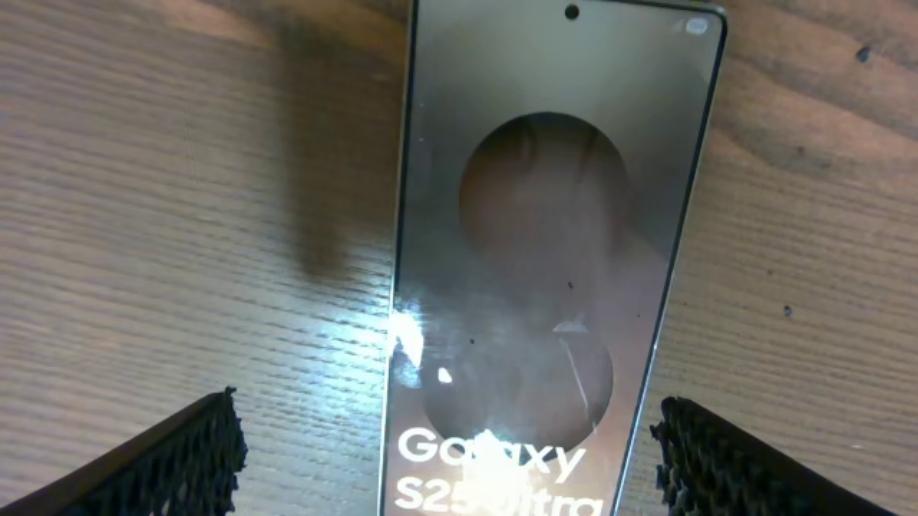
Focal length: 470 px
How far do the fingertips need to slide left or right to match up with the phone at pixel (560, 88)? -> 1.0 in to the right to line up with the phone at pixel (560, 88).
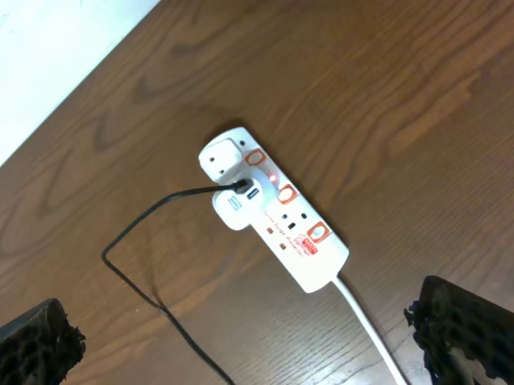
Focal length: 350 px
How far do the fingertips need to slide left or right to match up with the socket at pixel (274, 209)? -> 1.9 in to the right to line up with the socket at pixel (274, 209).
